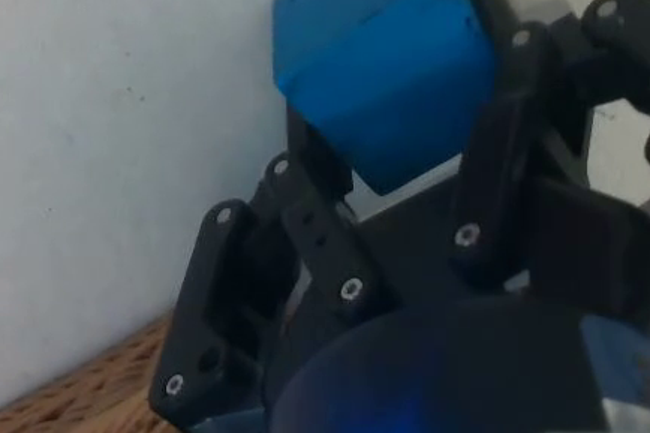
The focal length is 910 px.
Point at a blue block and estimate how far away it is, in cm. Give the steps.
Position in the image: (384, 59)
Edges: (306, 118), (469, 1)
Size in pixels = √((469 - 306)² + (118 - 1)²) = 201 px
Actual size ≈ 5.0 cm
Depth = focal length × actual size / size in pixels = 910 × 5.0 / 201 = 22.6 cm
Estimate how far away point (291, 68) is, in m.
0.22
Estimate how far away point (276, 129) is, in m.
0.29
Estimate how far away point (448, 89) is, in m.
0.22
